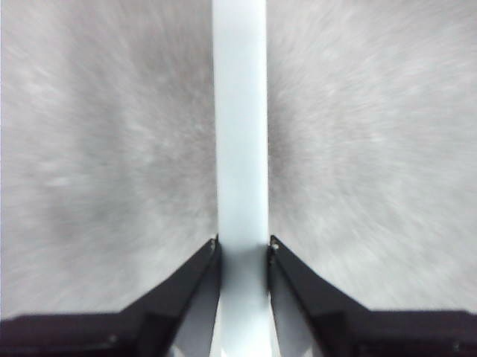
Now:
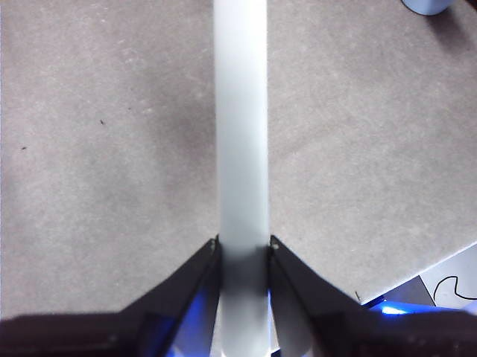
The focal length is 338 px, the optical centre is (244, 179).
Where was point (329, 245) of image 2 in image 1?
out of view
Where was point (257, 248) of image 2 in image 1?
moved
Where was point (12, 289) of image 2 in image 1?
out of view
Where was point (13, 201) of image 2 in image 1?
out of view
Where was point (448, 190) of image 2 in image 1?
out of view
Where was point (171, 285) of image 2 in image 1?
on the gripper
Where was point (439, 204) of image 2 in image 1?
out of view
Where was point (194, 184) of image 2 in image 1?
hidden
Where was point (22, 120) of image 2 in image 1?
out of view
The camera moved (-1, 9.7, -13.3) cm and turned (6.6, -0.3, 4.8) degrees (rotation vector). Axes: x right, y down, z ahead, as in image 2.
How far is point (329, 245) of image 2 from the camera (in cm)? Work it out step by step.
Match in image 1: out of view, so can't triangulate
Depth by eye ≈ 30.5 cm
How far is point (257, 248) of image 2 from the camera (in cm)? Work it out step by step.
Match in image 1: it moved, so can't triangulate
Depth by eye ≈ 11.7 cm
